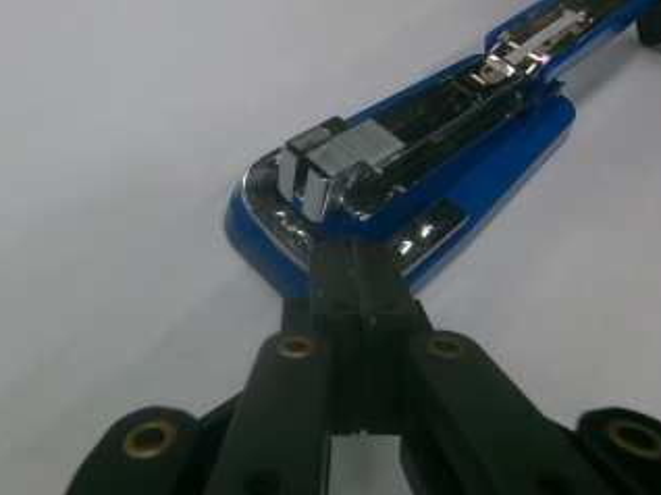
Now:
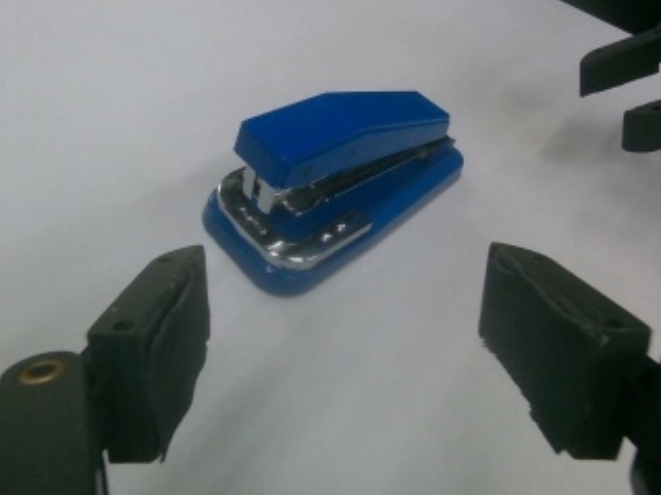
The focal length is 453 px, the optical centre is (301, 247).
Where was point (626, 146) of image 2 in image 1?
moved
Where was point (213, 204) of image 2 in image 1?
[236, 207]
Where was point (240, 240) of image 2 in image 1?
[278, 258]
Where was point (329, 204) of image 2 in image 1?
[406, 196]
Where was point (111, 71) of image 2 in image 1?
[98, 35]
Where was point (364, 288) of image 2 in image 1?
[461, 312]
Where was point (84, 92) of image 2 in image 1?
[64, 65]
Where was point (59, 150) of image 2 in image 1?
[31, 145]
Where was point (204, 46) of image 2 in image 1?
out of view
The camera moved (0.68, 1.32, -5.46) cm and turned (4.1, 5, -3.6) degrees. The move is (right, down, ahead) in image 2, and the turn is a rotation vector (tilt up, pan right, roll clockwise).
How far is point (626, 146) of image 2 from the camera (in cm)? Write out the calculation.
Same point in image 1: it moved, so can't triangulate
Estimated depth ≈ 22.0 cm
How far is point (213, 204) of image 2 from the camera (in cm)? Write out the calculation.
Same point in image 1: (236, 207)
Lens distortion: small
With the camera's turn undone = (236, 207) rotated by (-4.1, -5, 3.6) degrees = (197, 234)
Parallax in y = 234 - 204 = 30 px
Pixels from centre = 234 - 247 = -13 px
Depth = (focal length * move down - pixels from centre * move ahead) / parallax = (453 * 1.32 - (-13) * (-5.46)) / 30 = (597.96 - 70.98) / 30 = 526.98 / 30 = 17.6 cm
